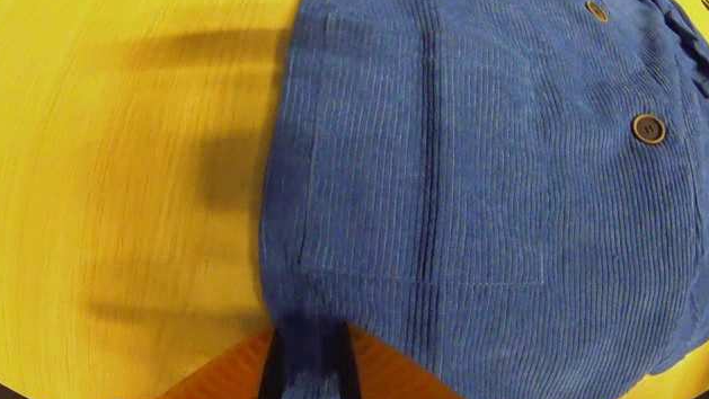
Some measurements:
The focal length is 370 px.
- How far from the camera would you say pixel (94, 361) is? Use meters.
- 0.135 meters
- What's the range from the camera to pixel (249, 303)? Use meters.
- 0.148 meters
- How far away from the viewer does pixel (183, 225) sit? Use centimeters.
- 15.2 centimeters
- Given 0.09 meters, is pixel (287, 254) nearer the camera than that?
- no
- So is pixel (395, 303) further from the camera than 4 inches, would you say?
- yes
